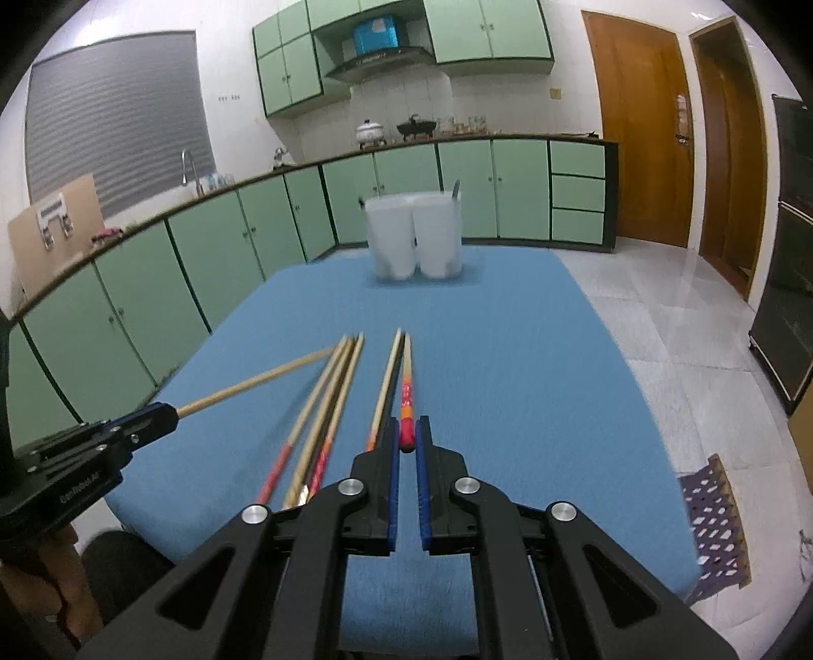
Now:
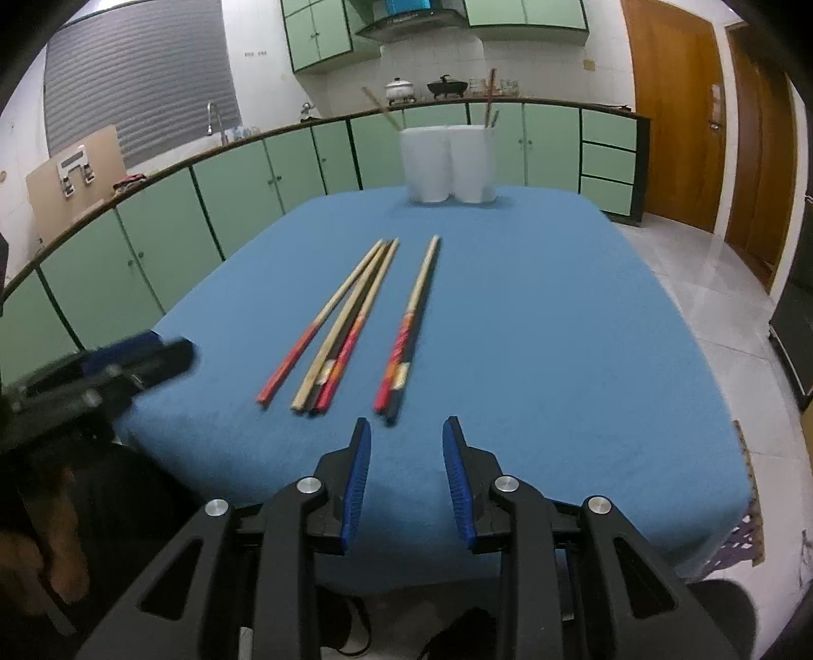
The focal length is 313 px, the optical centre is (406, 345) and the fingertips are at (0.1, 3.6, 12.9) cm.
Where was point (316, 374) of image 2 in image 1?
[293, 500]
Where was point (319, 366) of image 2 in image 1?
[296, 492]
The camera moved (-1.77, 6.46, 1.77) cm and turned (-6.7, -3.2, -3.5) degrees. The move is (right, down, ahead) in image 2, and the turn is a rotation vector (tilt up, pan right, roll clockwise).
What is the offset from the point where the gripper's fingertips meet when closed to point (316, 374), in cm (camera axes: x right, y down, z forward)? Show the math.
In image 1: (293, 500)
Lens distortion: too large to triangulate
Depth by eye ≈ 19.2 cm
Right of the camera ≈ -5.8 cm
Down from the camera ≈ 1.8 cm
From the fingertips = (right, down, depth) − fingertips = (-5.8, 1.8, 19.2) − (0.1, 3.6, 12.9) = (-5.9, -1.8, 6.3) cm
Between the fingers? no
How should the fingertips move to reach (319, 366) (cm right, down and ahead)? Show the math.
In image 1: (296, 492)
Lens distortion: too large to triangulate
Depth by eye ≈ 19.7 cm
Right of the camera ≈ -5.7 cm
Down from the camera ≈ 1.4 cm
From the fingertips = (right, down, depth) − fingertips = (-5.7, 1.4, 19.7) − (0.1, 3.6, 12.9) = (-5.8, -2.2, 6.8) cm
Between the fingers? no
